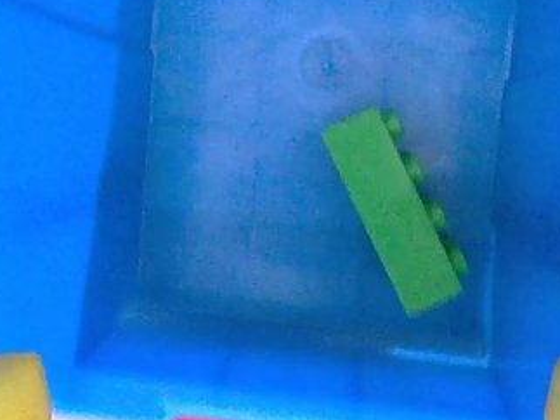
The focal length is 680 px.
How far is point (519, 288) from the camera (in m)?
0.20
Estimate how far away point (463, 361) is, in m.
0.23
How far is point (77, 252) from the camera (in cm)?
19.7
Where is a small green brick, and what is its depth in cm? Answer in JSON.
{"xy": [380, 174], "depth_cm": 20.9}
